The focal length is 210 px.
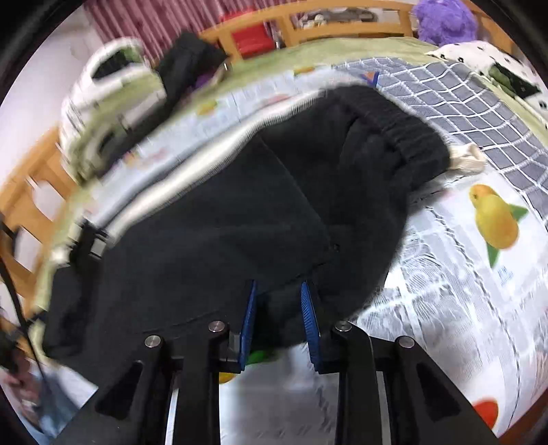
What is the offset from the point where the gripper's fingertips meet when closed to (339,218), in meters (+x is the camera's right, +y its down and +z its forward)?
(0.040, -0.046, 0.010)

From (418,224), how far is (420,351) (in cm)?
11.1

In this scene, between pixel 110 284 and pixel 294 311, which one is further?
pixel 110 284

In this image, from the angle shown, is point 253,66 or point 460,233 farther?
point 253,66

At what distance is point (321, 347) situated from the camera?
0.067 m

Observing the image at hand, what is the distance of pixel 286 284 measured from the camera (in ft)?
0.421

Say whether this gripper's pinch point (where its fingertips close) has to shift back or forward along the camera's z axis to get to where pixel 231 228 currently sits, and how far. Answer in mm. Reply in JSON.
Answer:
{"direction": "forward", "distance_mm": 33}

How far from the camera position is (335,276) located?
12.5 centimetres

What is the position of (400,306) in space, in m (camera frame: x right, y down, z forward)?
(0.077, 0.046, 0.111)

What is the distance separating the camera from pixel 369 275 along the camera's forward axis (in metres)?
0.123

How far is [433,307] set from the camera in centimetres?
10.1

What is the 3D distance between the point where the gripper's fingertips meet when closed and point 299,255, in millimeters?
26

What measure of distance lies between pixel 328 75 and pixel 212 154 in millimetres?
320

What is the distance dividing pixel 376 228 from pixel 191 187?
0.188 metres

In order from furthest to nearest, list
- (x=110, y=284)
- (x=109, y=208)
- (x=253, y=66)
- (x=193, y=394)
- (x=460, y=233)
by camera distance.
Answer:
1. (x=253, y=66)
2. (x=109, y=208)
3. (x=110, y=284)
4. (x=460, y=233)
5. (x=193, y=394)

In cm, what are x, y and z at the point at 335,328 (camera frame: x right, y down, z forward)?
(2.2, 3.7, 7.3)

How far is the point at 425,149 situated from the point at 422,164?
1.2cm

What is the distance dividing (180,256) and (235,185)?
8.0 centimetres

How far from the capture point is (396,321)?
0.352 feet

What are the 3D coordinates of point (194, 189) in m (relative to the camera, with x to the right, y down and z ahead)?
(-0.091, -0.047, 0.212)

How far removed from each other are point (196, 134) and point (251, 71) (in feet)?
1.469

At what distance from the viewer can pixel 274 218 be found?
15.5cm

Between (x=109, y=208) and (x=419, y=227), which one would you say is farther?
(x=109, y=208)

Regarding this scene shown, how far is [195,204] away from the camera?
19.6 cm

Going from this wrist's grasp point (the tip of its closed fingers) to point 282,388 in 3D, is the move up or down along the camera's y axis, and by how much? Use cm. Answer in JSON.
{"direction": "down", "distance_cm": 6.2}

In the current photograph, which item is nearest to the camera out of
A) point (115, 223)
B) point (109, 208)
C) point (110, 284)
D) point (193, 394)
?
point (193, 394)

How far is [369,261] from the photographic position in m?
0.124
